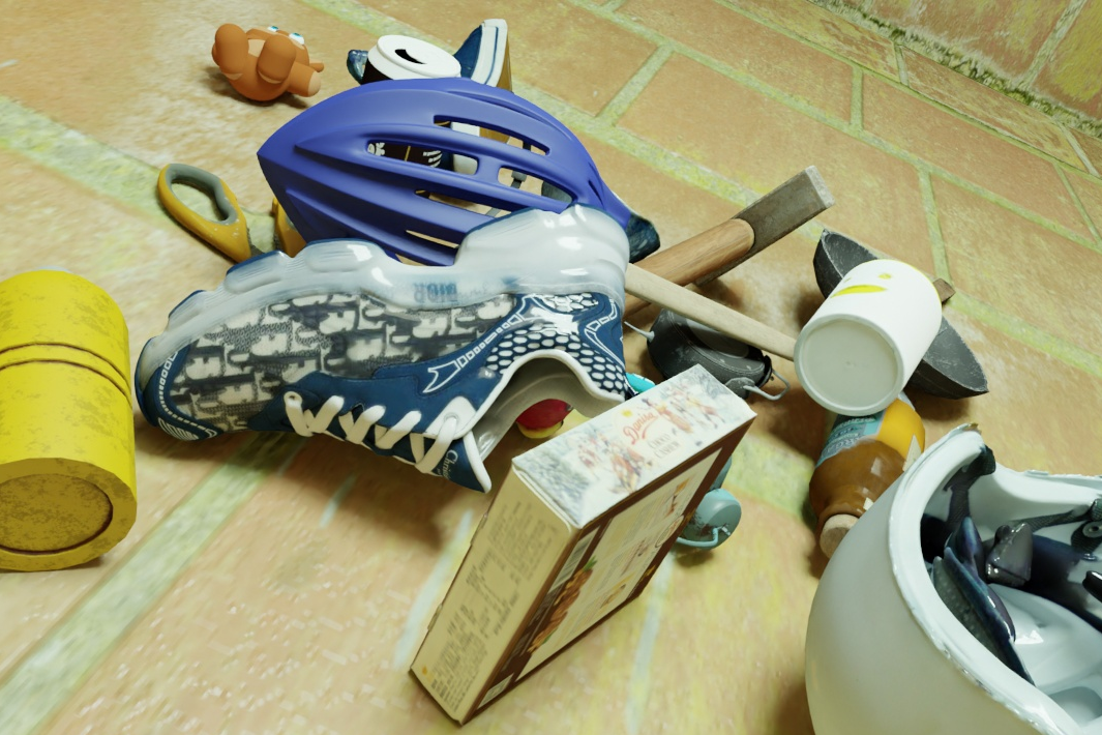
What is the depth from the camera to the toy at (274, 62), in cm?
84.2
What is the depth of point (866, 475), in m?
0.617
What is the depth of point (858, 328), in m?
0.653
